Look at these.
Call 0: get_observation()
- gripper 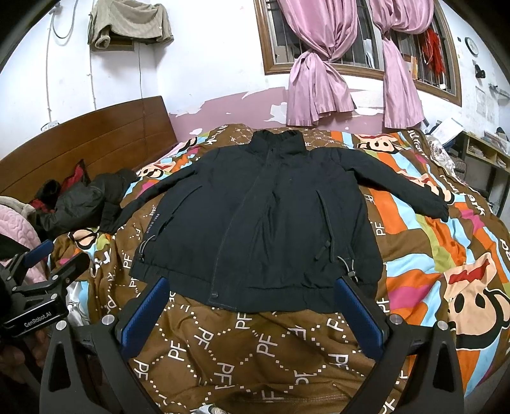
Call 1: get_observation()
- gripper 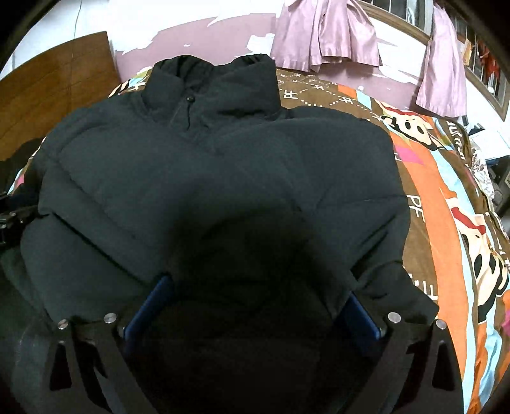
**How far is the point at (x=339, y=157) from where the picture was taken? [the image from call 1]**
~132 millimeters.

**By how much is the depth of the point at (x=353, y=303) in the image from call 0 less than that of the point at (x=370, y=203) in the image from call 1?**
32 millimeters.

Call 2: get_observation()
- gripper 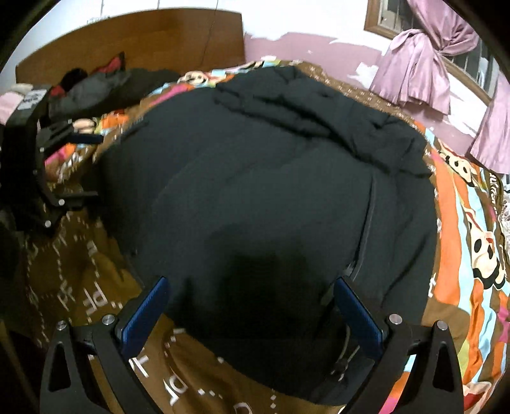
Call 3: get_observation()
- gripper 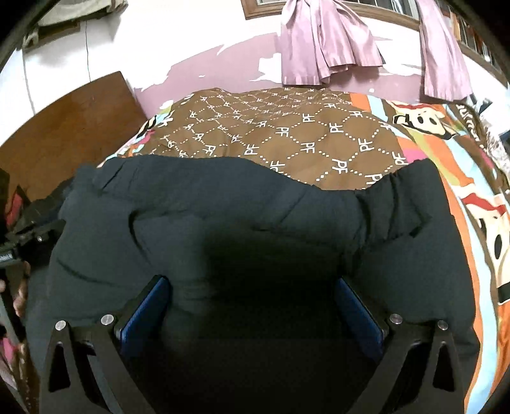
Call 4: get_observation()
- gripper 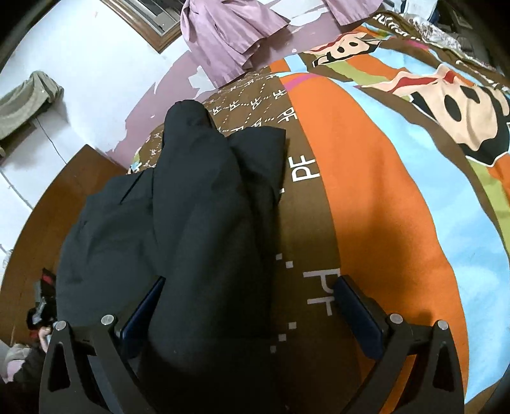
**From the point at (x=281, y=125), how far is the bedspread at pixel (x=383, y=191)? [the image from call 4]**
~147 millimeters.

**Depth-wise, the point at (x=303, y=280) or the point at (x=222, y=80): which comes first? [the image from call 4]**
The point at (x=303, y=280).

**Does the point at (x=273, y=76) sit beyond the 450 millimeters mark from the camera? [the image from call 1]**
No.

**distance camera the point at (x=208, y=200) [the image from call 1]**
~114 millimeters.

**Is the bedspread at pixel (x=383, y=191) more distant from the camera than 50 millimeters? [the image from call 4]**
Yes.

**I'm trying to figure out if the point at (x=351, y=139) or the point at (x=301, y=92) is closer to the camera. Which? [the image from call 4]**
The point at (x=351, y=139).

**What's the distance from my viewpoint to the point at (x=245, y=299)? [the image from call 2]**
~144 millimeters.

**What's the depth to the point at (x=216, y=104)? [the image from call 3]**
~644 millimeters.

